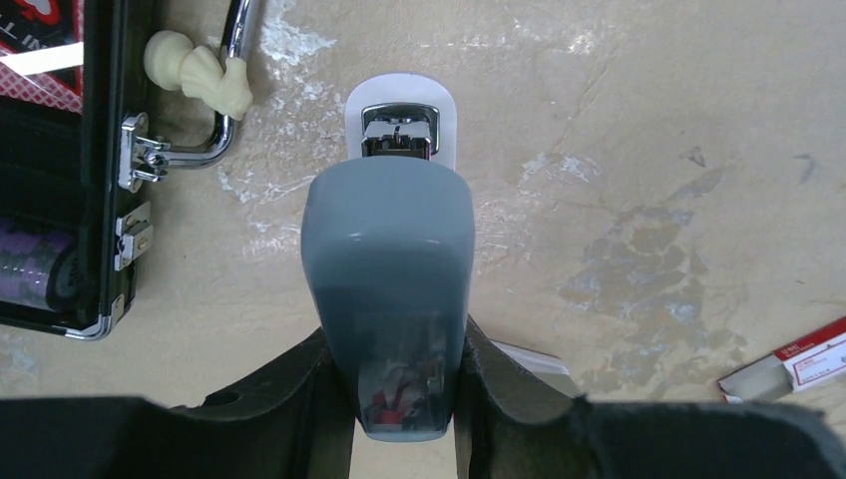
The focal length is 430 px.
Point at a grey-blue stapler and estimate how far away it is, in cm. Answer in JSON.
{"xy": [387, 270], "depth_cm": 6.3}
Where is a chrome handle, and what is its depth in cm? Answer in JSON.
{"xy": [237, 35], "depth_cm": 18.3}
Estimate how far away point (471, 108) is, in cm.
21.5
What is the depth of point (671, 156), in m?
0.235
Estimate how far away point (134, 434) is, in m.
0.036
